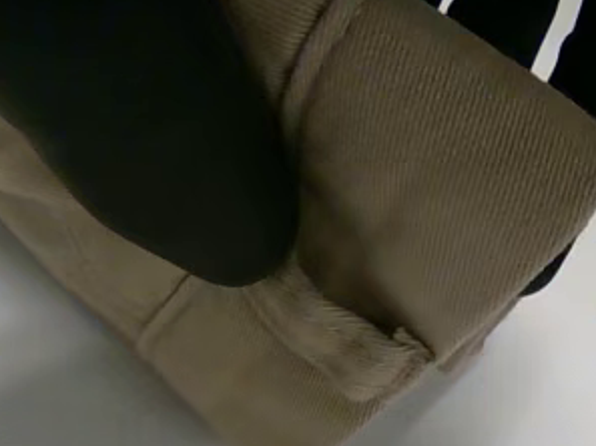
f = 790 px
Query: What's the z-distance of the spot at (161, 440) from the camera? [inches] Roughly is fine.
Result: Depth: 6 inches.
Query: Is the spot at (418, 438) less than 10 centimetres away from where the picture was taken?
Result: no
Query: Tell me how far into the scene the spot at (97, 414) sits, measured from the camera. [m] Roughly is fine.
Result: Its depth is about 0.16 metres.
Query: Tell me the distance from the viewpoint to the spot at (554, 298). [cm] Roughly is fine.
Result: It's 28 centimetres away.
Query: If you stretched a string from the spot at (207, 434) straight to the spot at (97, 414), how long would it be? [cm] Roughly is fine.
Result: Roughly 2 centimetres.
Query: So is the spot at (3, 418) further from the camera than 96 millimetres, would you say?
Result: yes
